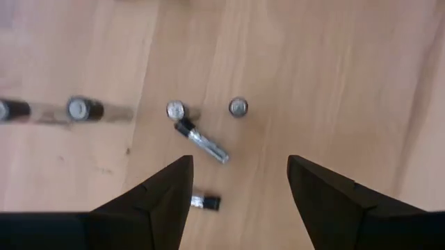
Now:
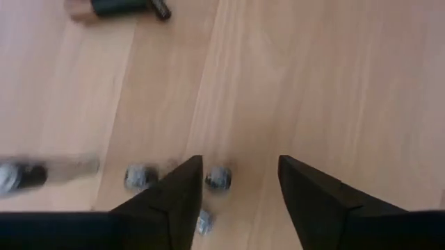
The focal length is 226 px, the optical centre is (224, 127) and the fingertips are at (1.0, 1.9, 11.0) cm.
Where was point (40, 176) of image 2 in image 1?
[100, 111]
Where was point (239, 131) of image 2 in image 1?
[248, 86]
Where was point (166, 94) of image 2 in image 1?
[187, 54]
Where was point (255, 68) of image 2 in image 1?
[260, 34]
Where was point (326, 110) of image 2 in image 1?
[315, 70]
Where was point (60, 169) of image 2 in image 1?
[108, 110]
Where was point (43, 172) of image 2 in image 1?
[102, 108]
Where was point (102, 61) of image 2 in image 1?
[132, 26]
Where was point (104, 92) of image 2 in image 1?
[135, 52]
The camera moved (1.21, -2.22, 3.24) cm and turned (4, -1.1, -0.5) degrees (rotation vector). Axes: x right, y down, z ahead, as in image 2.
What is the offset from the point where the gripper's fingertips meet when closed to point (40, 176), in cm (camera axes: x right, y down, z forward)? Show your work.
In image 1: (100, 111)
Lens distortion: small
With the camera's turn undone = (100, 111) rotated by (-4, 1.1, 0.5) degrees = (106, 126)
Disparity in x = 106 - 40 = 66 px
Pixels from centre = 106 - 224 = -118 px
Depth = (focal length * move right - pixels from centre * move ahead) / disparity = (226 * 1.21 - (-118) * 3.24) / 66 = (273.46 - (-382.32)) / 66 = 655.78 / 66 = 9.9 cm
Right of the camera = (x - centre x) * depth / focal length = (40 - 224) * 9.9 / 226 = -8.1 cm
Down from the camera = (y - centre y) * depth / focal length = (176 - 127) * 9.9 / 226 = 2.1 cm
From the fingertips = (right, down, depth) - fingertips = (-8.1, 2.1, 9.9) - (1.0, 1.9, 11.0) = (-9.1, 0.2, -1.1) cm
Between the fingers? no
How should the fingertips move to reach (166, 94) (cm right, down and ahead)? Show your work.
In image 1: (187, 54)
Lens distortion: small
With the camera's turn undone = (187, 54) rotated by (-4, 1.1, 0.5) degrees = (193, 71)
Disparity in x = 193 - 166 = 27 px
Pixels from centre = 193 - 224 = -31 px
Depth = (focal length * move right - pixels from centre * move ahead) / disparity = (226 * 1.21 - (-31) * 3.24) / 27 = (273.46 - (-100.44)) / 27 = 373.9 / 27 = 13.8 cm
Right of the camera = (x - centre x) * depth / focal length = (166 - 224) * 13.8 / 226 = -3.5 cm
Down from the camera = (y - centre y) * depth / focal length = (94 - 127) * 13.8 / 226 = -2.0 cm
From the fingertips = (right, down, depth) - fingertips = (-3.5, -2.0, 13.8) - (1.0, 1.9, 11.0) = (-4.5, -3.9, 2.8) cm
Between the fingers? no
